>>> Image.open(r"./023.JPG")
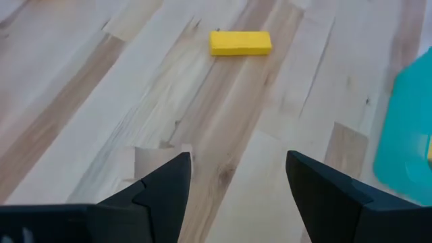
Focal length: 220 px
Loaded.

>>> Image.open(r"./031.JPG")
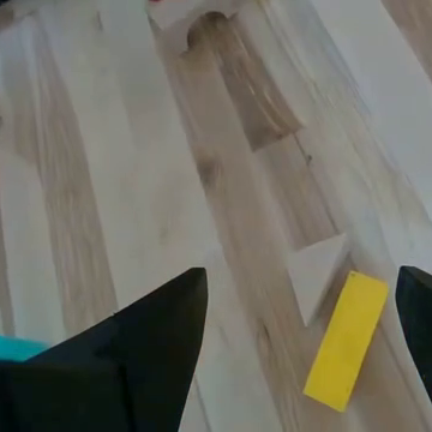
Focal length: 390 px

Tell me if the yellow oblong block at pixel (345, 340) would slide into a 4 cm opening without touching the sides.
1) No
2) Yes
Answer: 2) Yes
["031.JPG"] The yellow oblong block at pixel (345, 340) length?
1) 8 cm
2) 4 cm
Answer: 1) 8 cm
